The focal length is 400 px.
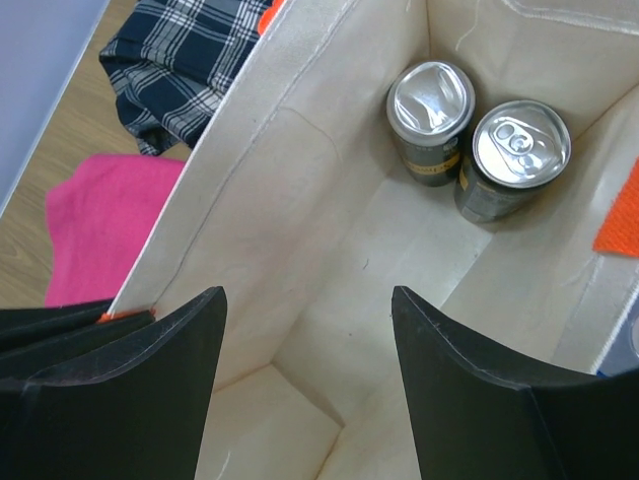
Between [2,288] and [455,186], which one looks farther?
[2,288]

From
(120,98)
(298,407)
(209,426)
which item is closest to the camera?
(209,426)

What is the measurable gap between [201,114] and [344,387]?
0.321 metres

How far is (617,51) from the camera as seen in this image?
16.1cm

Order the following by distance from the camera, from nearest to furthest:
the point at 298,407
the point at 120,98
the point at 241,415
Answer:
the point at 241,415
the point at 298,407
the point at 120,98

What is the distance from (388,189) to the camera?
0.399 meters

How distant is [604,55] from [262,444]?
0.290m

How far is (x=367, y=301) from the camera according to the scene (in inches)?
15.48

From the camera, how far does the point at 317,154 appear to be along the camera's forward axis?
23.4cm

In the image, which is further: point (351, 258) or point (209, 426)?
point (351, 258)

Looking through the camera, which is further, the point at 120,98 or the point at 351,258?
the point at 120,98

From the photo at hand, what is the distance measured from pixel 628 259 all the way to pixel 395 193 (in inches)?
10.82

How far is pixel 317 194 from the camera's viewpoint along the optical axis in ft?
0.871

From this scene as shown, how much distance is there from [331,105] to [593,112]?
147mm

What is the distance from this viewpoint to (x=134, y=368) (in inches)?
3.07

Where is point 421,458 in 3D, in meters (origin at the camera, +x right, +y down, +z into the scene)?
(0.028, 0.059, 0.107)

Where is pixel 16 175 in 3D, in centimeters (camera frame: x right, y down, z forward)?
(-42.5, -9.1, 55.7)

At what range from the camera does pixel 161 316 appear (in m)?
0.206

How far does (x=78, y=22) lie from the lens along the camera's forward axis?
1.770 ft

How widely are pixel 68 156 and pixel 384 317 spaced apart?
44.1 centimetres

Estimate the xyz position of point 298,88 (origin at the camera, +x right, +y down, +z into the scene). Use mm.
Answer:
(-10, -75, 197)

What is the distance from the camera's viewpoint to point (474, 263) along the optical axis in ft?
1.220
